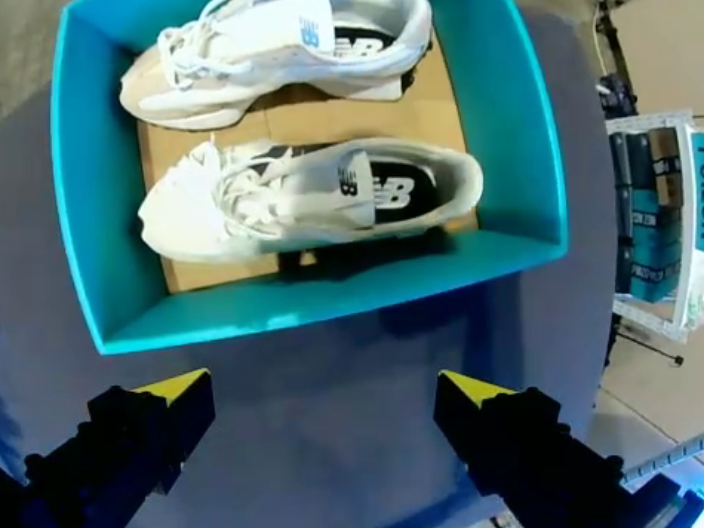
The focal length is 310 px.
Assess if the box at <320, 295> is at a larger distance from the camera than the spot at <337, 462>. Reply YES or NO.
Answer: NO
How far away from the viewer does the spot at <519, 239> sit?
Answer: 25.8 cm
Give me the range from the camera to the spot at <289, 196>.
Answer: 21.1 cm
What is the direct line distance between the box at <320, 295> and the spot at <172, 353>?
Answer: 23.3 cm
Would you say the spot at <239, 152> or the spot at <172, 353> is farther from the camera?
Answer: the spot at <172, 353>
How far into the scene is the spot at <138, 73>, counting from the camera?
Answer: 18.7 cm
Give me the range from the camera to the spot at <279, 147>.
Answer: 24.3 cm
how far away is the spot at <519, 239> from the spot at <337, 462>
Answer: 36.6 cm
